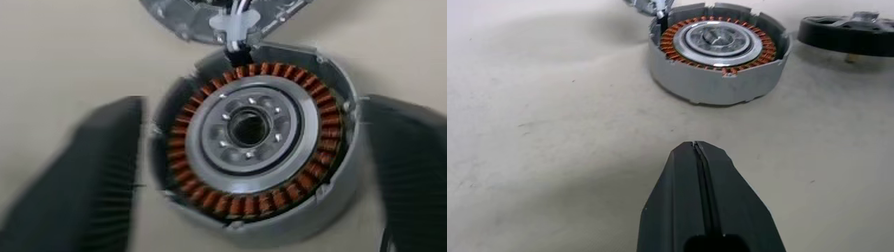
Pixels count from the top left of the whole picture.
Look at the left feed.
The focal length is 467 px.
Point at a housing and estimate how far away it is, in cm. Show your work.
Pixel: (251, 130)
Endpoints: (244, 66), (273, 245)
Apparent size = √((273 − 244)² + (245 − 66)²) = 181 px
True size ≈ 8.0 cm
Depth = focal length × true size / apparent size = 467 × 8.0 / 181 = 20.6 cm
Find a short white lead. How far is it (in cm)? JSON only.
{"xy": [232, 26], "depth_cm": 21.9}
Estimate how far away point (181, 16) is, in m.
0.219
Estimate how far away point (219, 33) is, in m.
0.221
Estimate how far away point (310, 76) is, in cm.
20.4
